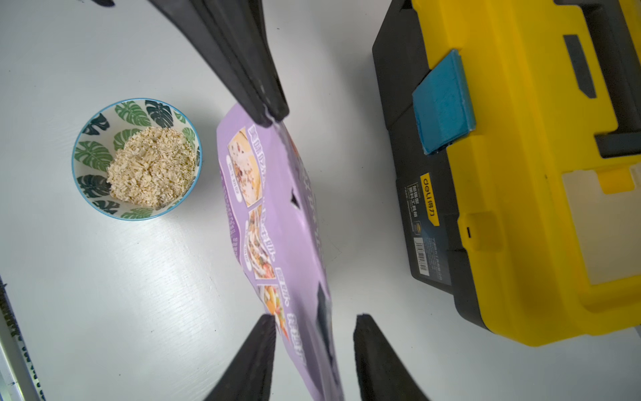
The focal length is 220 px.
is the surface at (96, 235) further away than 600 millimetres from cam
nope
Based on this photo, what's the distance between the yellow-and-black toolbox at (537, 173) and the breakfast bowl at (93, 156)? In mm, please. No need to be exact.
392
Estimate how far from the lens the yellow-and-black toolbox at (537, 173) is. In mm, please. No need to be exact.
146
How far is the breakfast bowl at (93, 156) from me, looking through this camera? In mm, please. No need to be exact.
238
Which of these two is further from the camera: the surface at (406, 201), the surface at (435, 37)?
surface at (406, 201)
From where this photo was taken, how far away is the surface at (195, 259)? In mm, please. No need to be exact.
277
